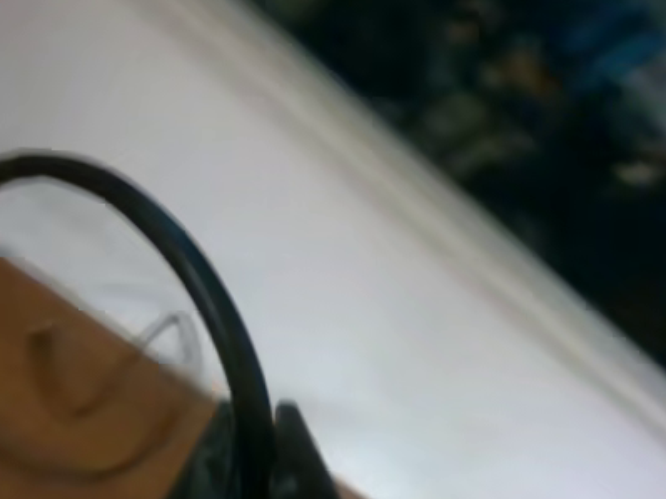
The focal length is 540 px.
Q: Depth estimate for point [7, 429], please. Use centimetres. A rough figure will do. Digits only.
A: 50
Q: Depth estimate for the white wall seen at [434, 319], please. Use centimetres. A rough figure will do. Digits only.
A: 52
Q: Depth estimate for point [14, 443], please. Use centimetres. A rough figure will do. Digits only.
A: 49
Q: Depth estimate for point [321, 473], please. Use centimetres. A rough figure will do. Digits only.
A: 7
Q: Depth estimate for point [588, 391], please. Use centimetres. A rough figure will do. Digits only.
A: 56
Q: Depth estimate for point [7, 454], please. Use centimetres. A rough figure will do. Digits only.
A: 49
